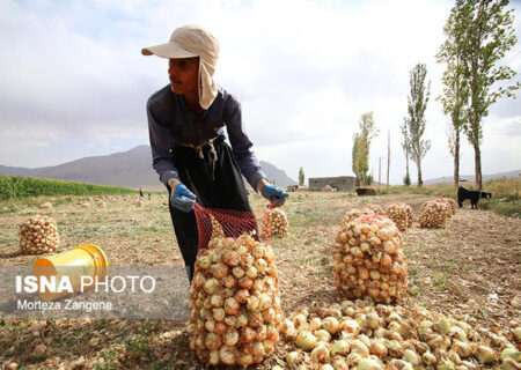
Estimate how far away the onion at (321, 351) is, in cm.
183.3
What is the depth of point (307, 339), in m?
1.958
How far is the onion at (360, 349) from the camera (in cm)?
186.0
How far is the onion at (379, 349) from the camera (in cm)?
189.6
